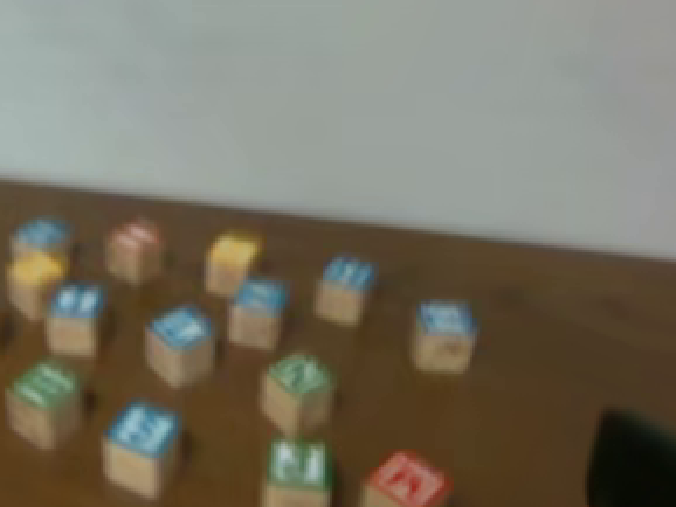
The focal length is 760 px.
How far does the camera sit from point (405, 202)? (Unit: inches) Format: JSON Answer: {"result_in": 25.5}
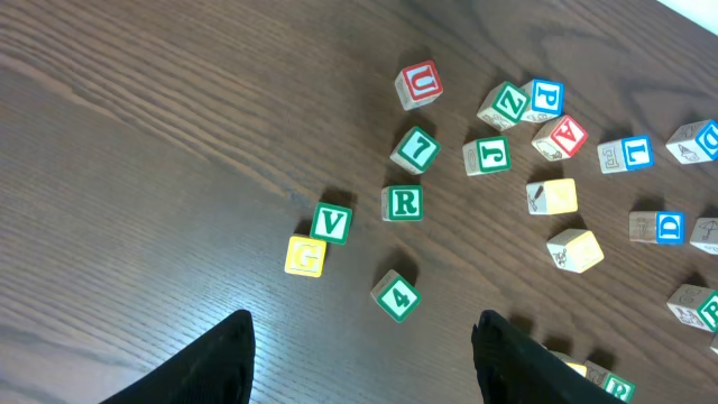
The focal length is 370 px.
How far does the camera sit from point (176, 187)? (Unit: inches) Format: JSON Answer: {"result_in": 12.5}
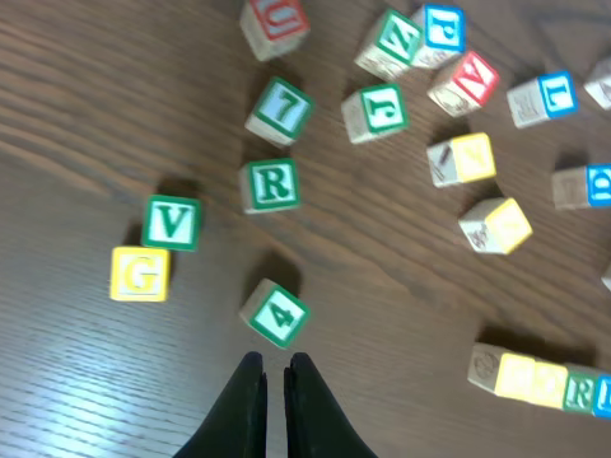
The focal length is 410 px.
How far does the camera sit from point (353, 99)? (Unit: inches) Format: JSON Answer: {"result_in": 11.2}
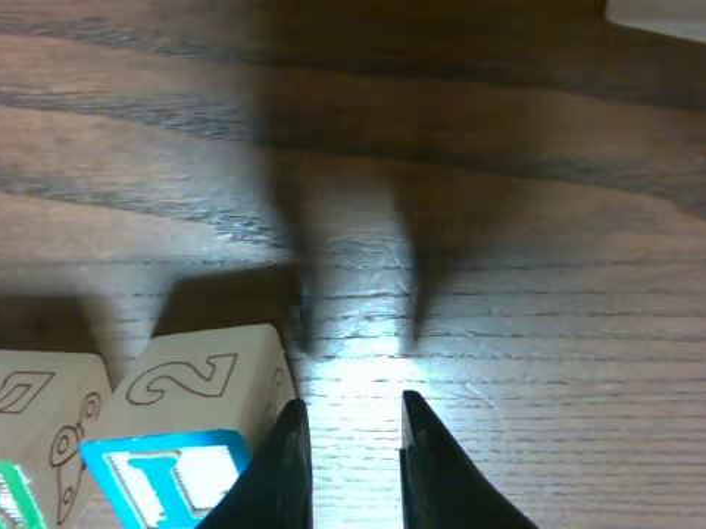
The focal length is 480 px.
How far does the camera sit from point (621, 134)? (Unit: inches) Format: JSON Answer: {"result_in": 3.2}
